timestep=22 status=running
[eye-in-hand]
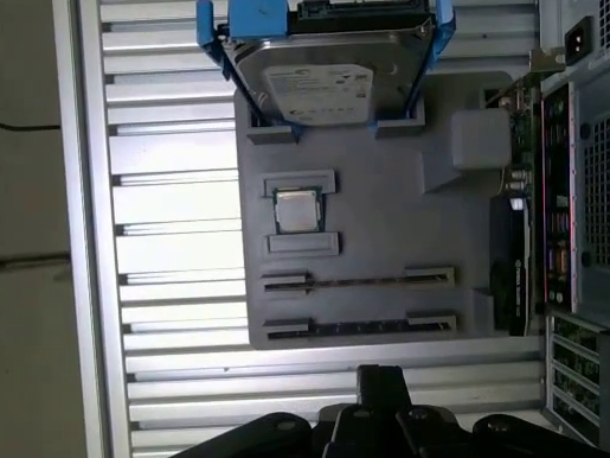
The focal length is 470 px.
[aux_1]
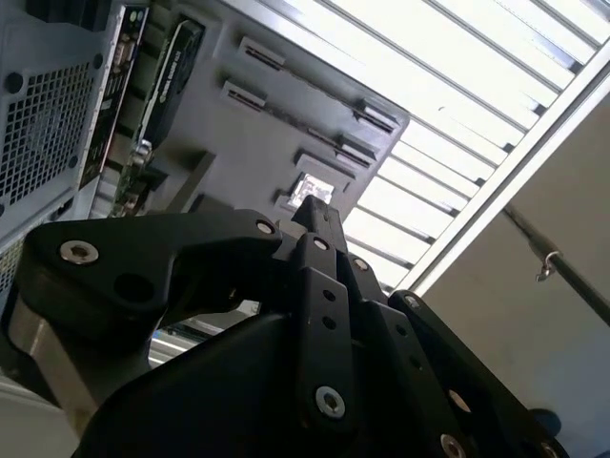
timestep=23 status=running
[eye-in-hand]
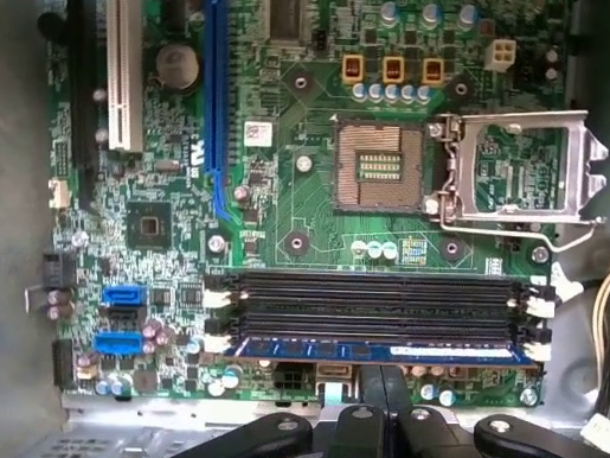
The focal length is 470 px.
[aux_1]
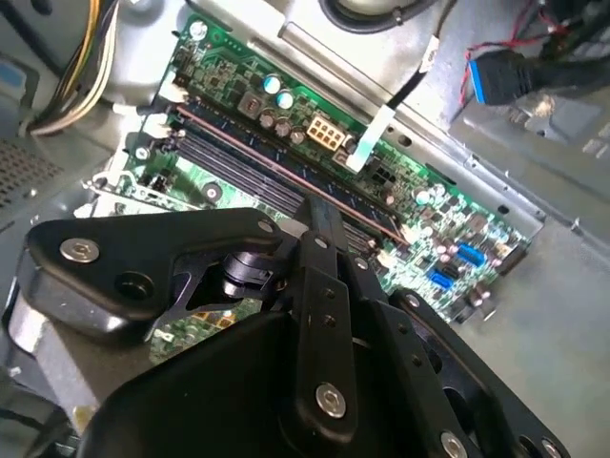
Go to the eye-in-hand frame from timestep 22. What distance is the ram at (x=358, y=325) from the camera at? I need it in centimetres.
It's 36.6 centimetres away.
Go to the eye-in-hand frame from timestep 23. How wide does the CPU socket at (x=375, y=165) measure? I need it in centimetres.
About 4.0 centimetres across.
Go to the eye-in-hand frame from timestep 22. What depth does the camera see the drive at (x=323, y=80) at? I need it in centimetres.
It's roughly 26.0 centimetres from the lens.
